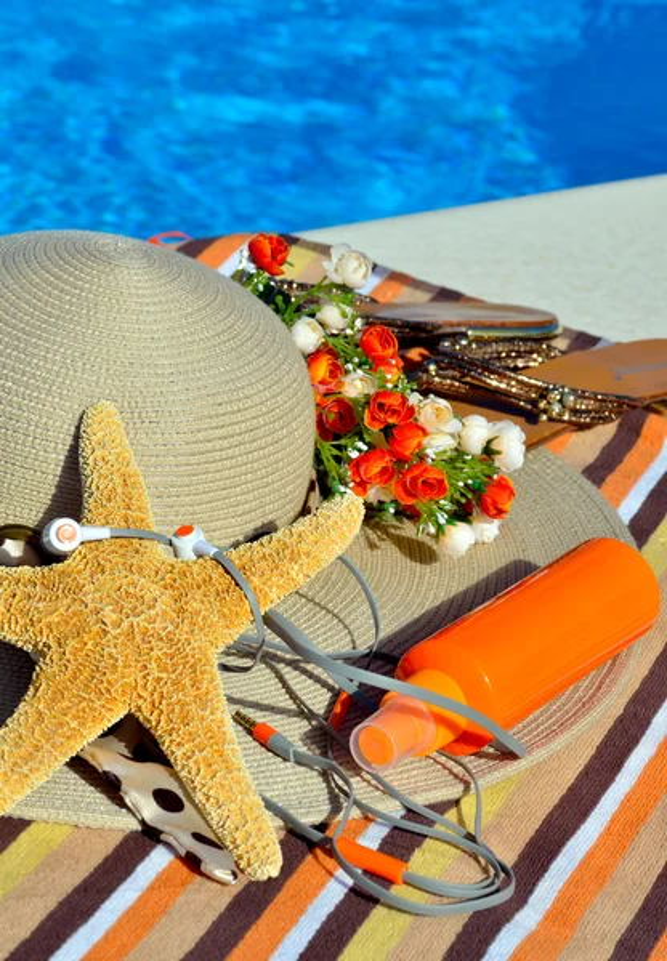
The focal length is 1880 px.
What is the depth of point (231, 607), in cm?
73.8
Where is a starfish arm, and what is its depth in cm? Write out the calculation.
Position in the image: (210, 761)
Edges: (172, 659), (265, 878)
Apparent span = sqrt((265 - 172)**2 + (878 - 659)**2) = 238 px
Real span ~ 8.9 cm
Depth = focal length * real span / apparent span = 1880 * 8.9 / 238 = 70.3 cm
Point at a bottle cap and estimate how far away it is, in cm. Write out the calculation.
Position in the image: (408, 724)
Edges: (355, 759), (459, 689)
Apparent span = sqrt((459 - 355)**2 + (759 - 689)**2) = 125 px
Real span ~ 5.0 cm
Depth = focal length * real span / apparent span = 1880 * 5.0 / 125 = 75.2 cm
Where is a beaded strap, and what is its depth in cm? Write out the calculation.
Position in the image: (520, 390)
Edges: (420, 367), (642, 406)
Apparent span = sqrt((642 - 420)**2 + (406 - 367)**2) = 225 px
Real span ~ 12.0 cm
Depth = focal length * real span / apparent span = 1880 * 12.0 / 225 = 100.3 cm
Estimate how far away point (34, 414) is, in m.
0.760
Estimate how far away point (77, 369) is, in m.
0.761
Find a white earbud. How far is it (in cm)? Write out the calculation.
Position in the image: (69, 535)
Edges: (42, 538), (109, 530)
Apparent span = sqrt((109 - 42)**2 + (538 - 530)**2) = 67 px
Real span ~ 2.6 cm
Depth = focal length * real span / apparent span = 1880 * 2.6 / 67 = 73.0 cm
